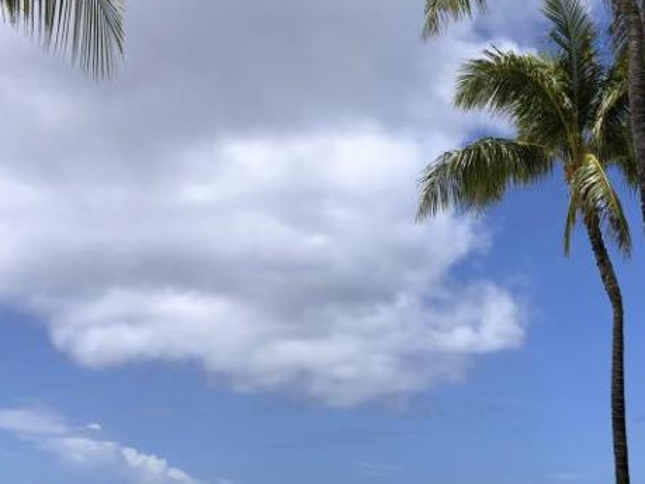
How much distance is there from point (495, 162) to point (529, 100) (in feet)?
4.77

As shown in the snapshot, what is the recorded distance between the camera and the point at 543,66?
55.1 feet

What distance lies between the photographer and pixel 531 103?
16844 millimetres

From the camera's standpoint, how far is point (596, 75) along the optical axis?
16.8 m

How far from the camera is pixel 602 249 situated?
53.2 feet

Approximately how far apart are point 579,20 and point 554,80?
55.9 inches

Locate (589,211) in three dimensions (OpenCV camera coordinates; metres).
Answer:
(4.55, -0.52, 15.83)

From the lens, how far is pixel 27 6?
10244 millimetres

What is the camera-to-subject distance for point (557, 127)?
16.9 meters

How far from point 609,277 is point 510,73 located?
4013mm

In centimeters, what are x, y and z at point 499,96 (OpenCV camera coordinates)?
(324, -265, 1716)

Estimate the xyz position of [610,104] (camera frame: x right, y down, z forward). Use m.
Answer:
(5.03, -2.39, 16.28)

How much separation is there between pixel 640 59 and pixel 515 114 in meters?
5.18

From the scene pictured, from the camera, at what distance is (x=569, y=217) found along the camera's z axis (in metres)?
16.7

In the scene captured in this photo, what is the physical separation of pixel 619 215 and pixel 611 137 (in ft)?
10.3

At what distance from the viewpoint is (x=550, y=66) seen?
16.9 metres

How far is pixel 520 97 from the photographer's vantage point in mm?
16942
